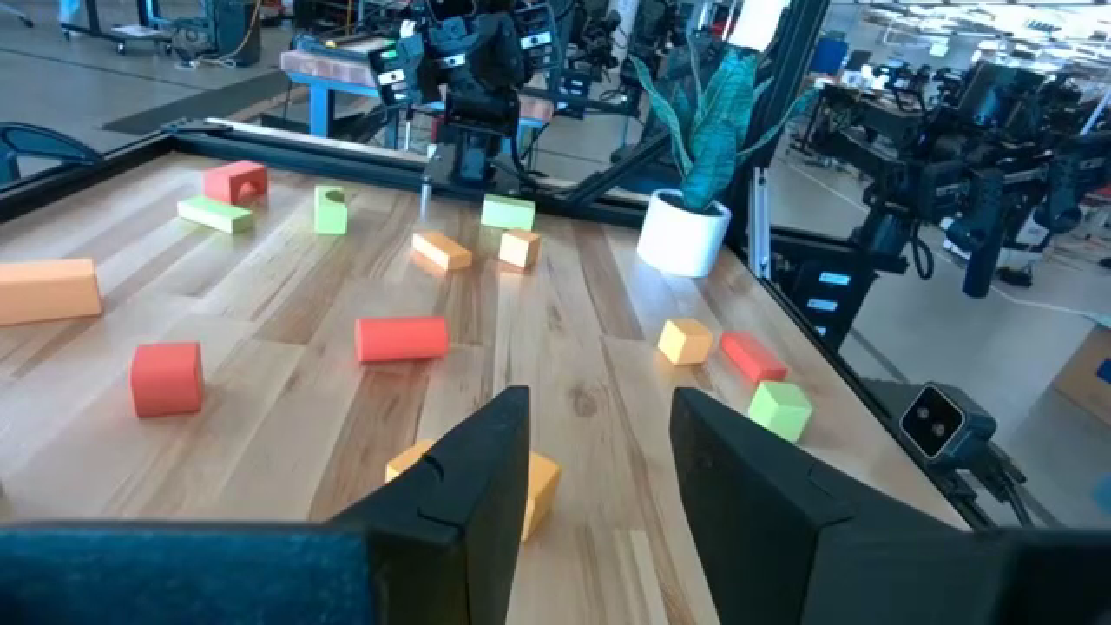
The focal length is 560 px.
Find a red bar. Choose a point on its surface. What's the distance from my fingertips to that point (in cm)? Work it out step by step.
Where the fingertips would meet: at (611, 415), depth ≈ 11.0 cm
Red bar: at (391, 339), depth ≈ 38.9 cm
Forward = object depth − fingertip depth = 38.9 − 11.0 = 27.9 cm
Right of the fingertips ≈ -12.6 cm
Down from the fingertips ≈ -0.4 cm
Straight-line distance = √(forward² + right² + down²) = √(27.9² + (-12.6)² + (-0.4)²) = 30.6 cm
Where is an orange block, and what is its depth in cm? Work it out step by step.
Position in the image: (47, 287)
Edge pixels: (46, 261), (51, 318)
Apparent size = √((51 − 46)² + (318 − 261)²) = 57 px
True size ≈ 3.7 cm
Distance = focal length × true size / apparent size = 560 × 3.7 / 57 = 36.4 cm
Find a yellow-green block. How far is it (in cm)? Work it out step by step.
Position in the image: (782, 408)
Edge pixels: (756, 395), (807, 421)
Apparent size = √((807 − 756)² + (421 − 395)²) = 57 px
True size ≈ 3.9 cm
Distance = focal length × true size / apparent size = 560 × 3.9 / 57 = 38.3 cm
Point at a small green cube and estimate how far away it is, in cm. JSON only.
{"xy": [330, 219], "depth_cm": 56.7}
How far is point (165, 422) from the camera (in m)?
0.311
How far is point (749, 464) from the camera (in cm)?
7.5
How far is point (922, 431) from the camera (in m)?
0.417
